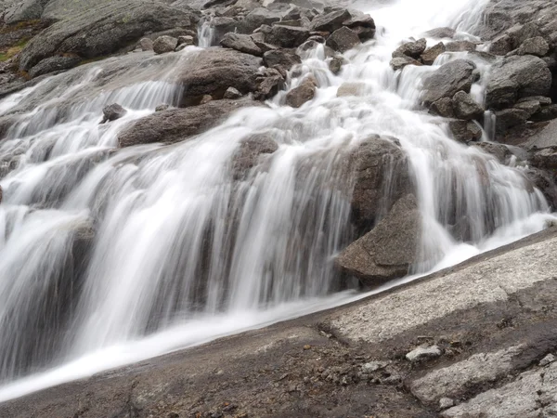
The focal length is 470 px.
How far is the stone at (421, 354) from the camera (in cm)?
378.9
